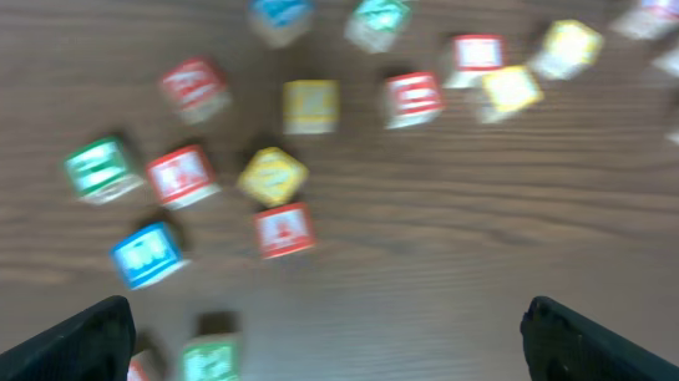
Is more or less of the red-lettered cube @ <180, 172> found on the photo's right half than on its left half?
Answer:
less
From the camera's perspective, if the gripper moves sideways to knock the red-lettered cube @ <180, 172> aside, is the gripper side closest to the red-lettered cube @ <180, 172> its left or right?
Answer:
left
